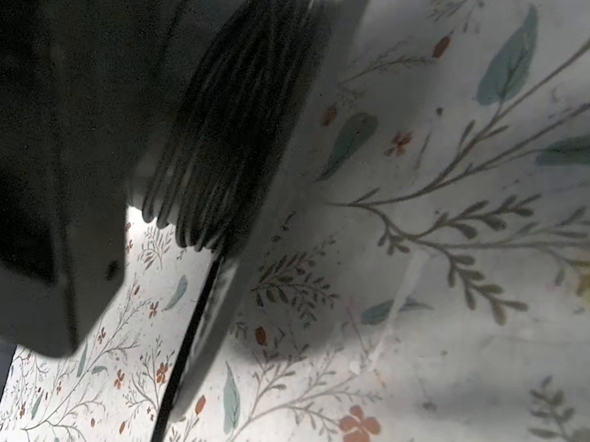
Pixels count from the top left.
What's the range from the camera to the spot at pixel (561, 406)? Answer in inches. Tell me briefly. From the lens, the spot at pixel (561, 406) is about 5.1 in away.
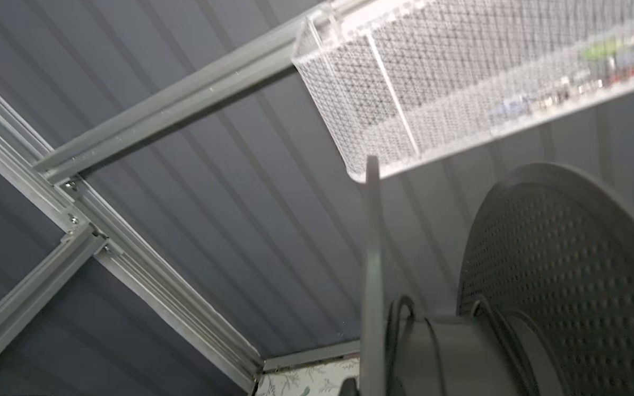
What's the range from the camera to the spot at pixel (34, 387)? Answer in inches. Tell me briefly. From the lens, the spot at pixel (34, 387) is about 18.7 in away.
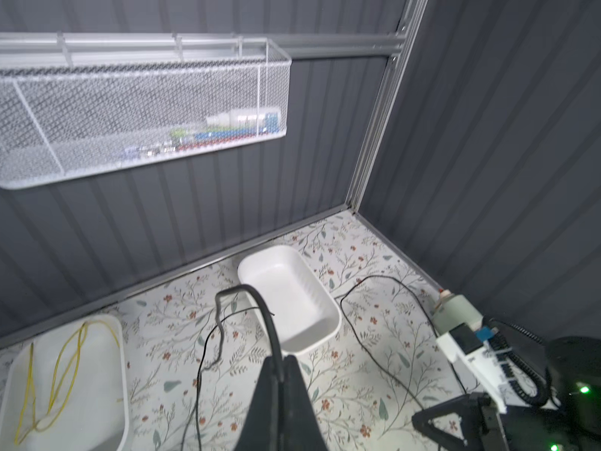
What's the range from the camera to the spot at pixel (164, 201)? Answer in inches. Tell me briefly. From the lens, the spot at pixel (164, 201) is about 20.5 in away.
